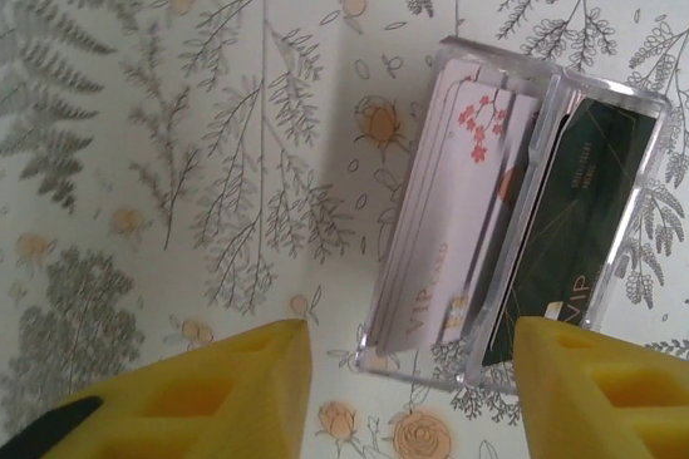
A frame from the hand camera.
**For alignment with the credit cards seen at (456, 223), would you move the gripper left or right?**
right

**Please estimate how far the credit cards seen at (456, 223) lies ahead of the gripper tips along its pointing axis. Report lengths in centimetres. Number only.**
5.4

